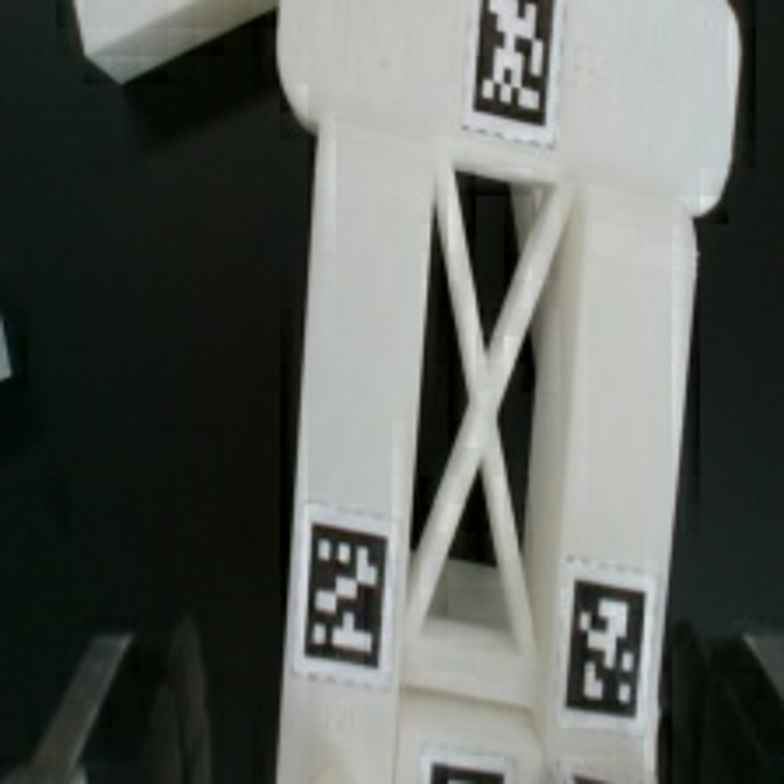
**Question:** How wide do my fingers need to spread to hold the square tag seen at (348, 558), in cm?
**Answer:** About 2.4 centimetres

**Question:** In this picture, how far from the camera is the square tag seen at (348, 558), in cm?
**Answer:** About 14.4 centimetres

